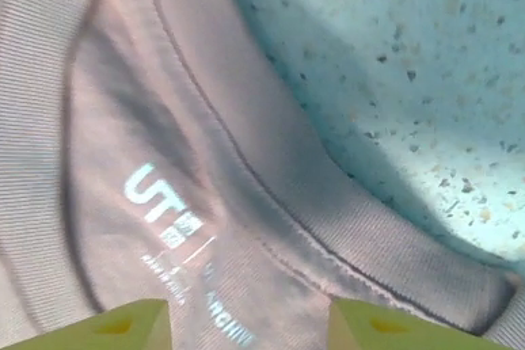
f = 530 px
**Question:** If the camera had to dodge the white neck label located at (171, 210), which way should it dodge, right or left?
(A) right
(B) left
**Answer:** A

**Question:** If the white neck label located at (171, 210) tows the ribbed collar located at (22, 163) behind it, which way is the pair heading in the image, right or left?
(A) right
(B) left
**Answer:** A

